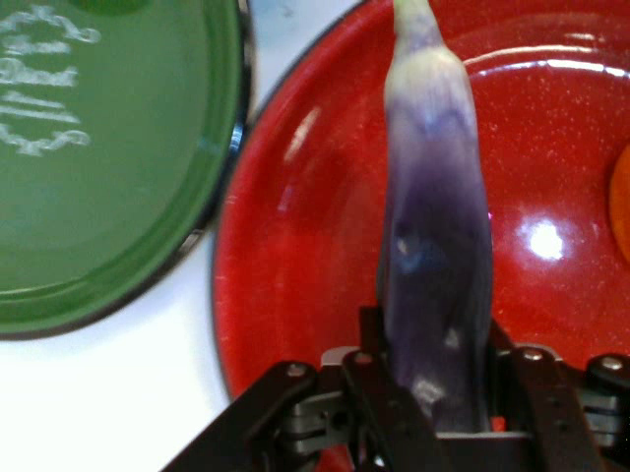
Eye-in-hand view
i need the depth for the eggplant at (x=435, y=245)
5.8 in
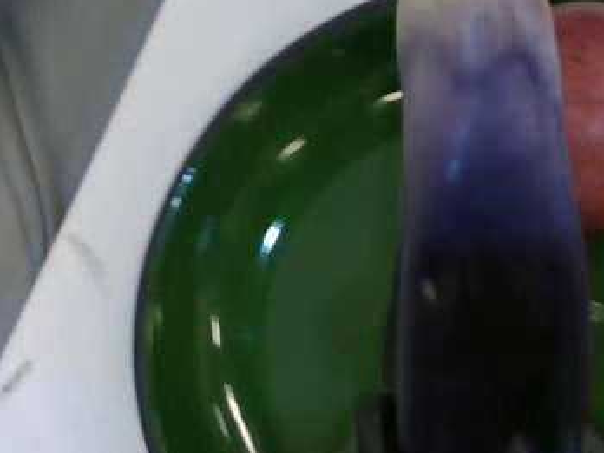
i need the depth for the green plate at (x=261, y=306)
14.7 in
